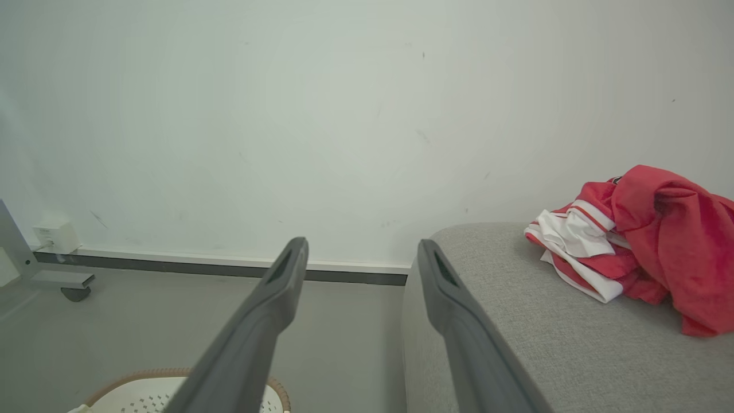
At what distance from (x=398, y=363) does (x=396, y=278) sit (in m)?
0.261

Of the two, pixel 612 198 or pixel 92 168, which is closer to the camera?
pixel 612 198

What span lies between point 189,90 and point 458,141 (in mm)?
611

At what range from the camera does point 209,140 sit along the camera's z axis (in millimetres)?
662

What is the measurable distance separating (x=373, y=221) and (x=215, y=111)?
0.452 meters

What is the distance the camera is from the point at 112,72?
1.952ft

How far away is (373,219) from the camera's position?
2.445ft

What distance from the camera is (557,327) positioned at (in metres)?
0.268

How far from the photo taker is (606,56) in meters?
0.532

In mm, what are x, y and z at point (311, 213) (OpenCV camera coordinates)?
(-145, -39, 745)

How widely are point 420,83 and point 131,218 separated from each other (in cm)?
85.3

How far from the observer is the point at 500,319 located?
29.3 centimetres

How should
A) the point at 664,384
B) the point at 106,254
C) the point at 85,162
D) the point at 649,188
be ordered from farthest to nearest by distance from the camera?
the point at 106,254
the point at 85,162
the point at 649,188
the point at 664,384

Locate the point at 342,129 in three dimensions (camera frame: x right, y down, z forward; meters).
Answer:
(-0.054, -0.225, 0.635)

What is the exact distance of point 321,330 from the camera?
69.7 centimetres

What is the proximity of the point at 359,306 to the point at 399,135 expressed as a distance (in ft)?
1.494

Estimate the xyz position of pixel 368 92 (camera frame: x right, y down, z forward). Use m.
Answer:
(0.004, -0.291, 0.595)

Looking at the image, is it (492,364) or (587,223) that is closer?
(492,364)

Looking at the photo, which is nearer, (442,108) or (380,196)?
(442,108)

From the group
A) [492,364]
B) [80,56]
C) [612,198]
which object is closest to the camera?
[492,364]

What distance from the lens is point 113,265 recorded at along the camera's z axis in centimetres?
85.1

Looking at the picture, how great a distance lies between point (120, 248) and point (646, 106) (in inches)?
55.90

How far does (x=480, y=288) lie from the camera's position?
337mm
